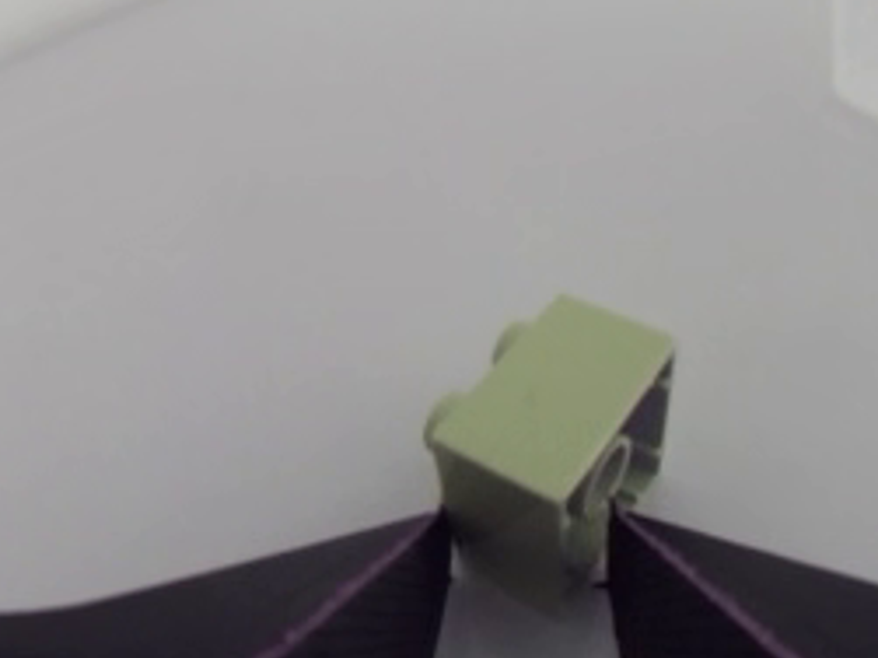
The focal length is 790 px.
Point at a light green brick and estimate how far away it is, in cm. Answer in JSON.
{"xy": [561, 432], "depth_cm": 9.4}
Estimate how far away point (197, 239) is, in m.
0.182
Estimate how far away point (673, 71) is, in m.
0.235
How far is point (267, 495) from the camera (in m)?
0.127
